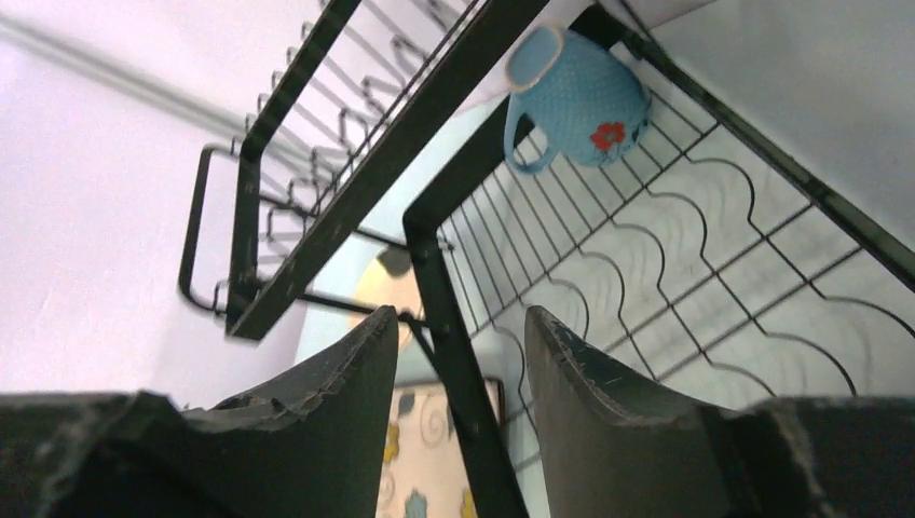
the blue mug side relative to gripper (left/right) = right
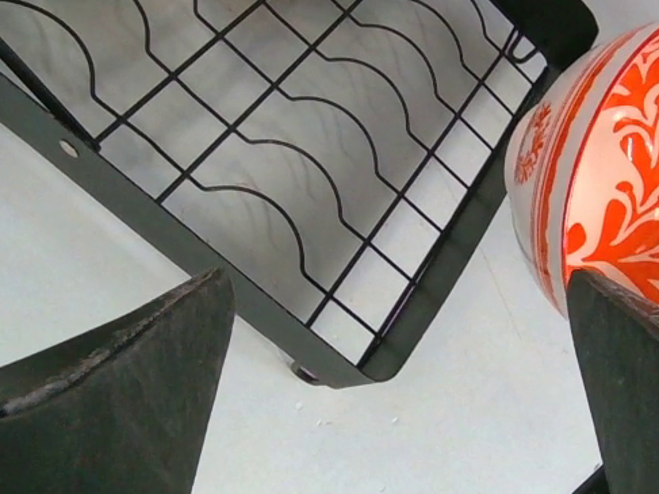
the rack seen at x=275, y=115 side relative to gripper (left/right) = left
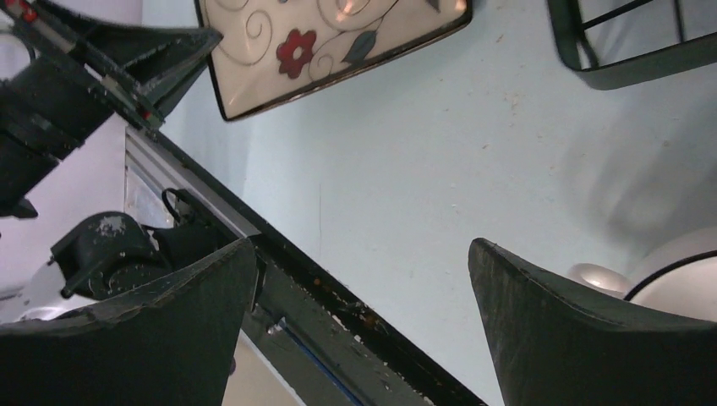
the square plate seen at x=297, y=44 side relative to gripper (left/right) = left
